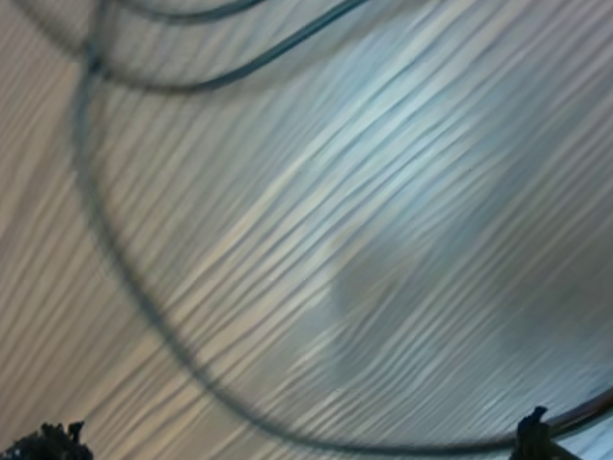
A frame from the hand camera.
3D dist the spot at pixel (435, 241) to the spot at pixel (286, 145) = 81 mm.
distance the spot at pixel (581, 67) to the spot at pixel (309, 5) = 118 mm.
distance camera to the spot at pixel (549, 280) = 234 mm.
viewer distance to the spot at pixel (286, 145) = 259 mm.
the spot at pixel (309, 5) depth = 252 mm.
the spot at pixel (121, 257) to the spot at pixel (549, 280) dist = 206 mm.
